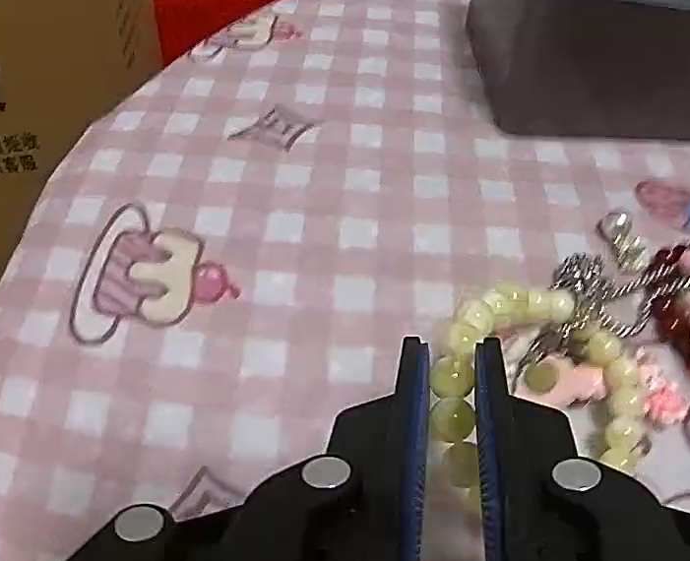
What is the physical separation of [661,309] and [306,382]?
4.48 inches

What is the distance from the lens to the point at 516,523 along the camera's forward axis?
0.072 m

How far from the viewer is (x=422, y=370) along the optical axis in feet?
0.360

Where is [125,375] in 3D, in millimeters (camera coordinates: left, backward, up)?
(63, -164, -28)

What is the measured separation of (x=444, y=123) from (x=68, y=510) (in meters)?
0.190

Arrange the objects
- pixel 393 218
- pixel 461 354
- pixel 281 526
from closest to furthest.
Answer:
pixel 281 526 → pixel 461 354 → pixel 393 218

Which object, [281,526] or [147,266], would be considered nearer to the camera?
[281,526]

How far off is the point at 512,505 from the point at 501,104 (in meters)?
0.183

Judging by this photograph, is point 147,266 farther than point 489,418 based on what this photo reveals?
Yes

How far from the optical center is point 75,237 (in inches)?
7.58

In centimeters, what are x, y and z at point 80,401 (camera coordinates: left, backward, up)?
(7.5, -15.8, -3.5)

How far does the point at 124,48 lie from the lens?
753 millimetres

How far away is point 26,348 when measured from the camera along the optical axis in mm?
166

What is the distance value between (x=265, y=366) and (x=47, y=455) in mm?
68

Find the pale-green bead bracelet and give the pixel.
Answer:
(528,313)

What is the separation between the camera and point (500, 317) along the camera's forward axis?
0.155 meters

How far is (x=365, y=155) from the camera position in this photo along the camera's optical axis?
22.0cm

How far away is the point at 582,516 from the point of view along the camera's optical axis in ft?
0.227
